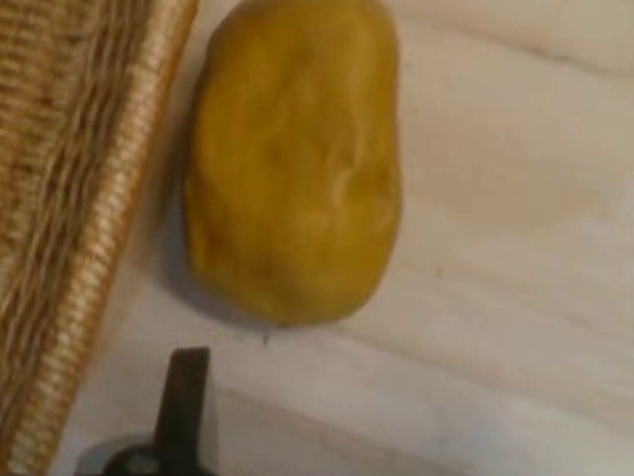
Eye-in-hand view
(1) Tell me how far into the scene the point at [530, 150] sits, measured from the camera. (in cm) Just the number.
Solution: 29.7
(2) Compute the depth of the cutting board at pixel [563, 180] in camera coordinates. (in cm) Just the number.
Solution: 29.5
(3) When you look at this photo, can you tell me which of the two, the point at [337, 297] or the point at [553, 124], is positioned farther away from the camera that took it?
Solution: point at [553, 124]
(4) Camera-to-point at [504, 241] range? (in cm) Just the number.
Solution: 29.2
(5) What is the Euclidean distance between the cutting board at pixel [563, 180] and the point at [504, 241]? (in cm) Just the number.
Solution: 2.4
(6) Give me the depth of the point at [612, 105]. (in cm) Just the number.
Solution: 29.9
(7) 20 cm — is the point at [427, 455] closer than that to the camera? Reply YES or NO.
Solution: NO
